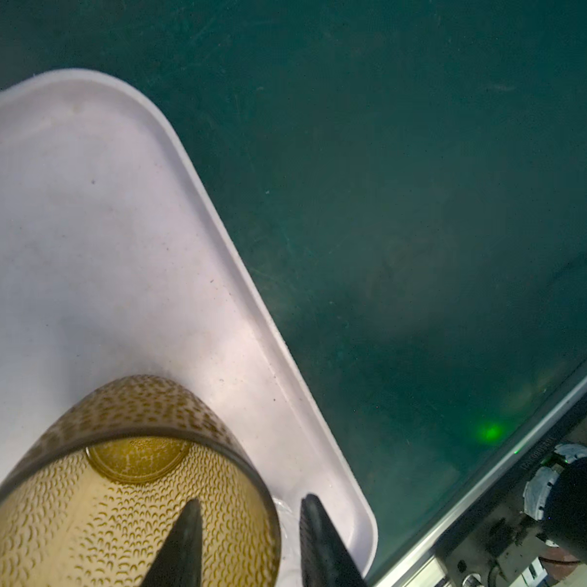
Q: If the hand keeps moving straight where it points, how far until the fingertips are level with the tray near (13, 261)? Use a full sentence.
A: Depth-wise, along the approach, the tray lies in front of the fingers by 0.063 m.
Q: In the camera's picture, would you move the gripper up or down to point at the tray? Use a full sentence.
A: The gripper, to aim squarely at the tray, must move in the image up.
Q: Relative to the hand, does the tray fall on the left or right? Tell me briefly.
A: Measured against the claw, the tray lies left.
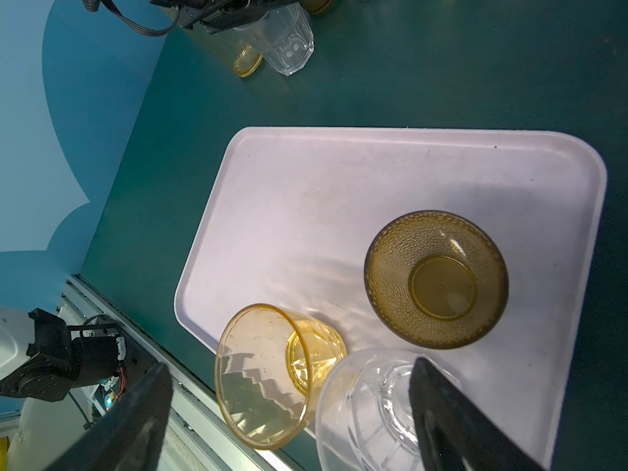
Q: If the hand keeps moving straight where it points, how far until the fingertips are level with the tray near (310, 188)? Use a full sentence.
A: Depth-wise, along the approach, the tray lies in front of the fingers by 0.238 m.
Q: Relative to the hand, does the tray fall on the left or right? Tell me briefly.
A: Measured against the claw, the tray lies right.
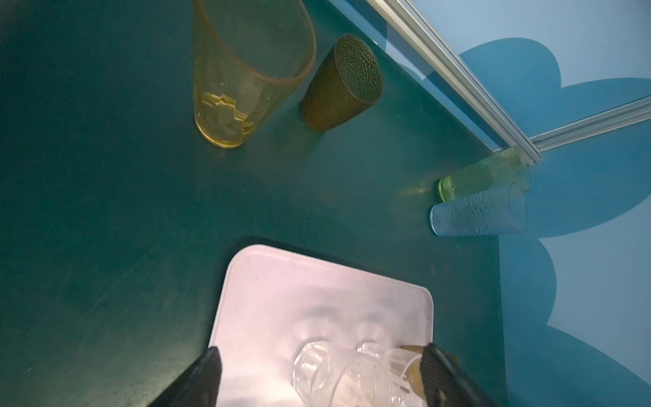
Q: If the hand keeps moving straight where it points, how far until the fingertips are level with the dotted brown tumbler near (344, 89)? Use a full sentence.
A: Depth-wise, along the approach, the dotted brown tumbler near (344, 89) lies in front of the fingers by 0.220 m.
Q: Relative to the hand, does the dotted brown tumbler near (344, 89) fall on the left or right? Use a full sentence.
A: Measured against the claw, the dotted brown tumbler near (344, 89) lies right.
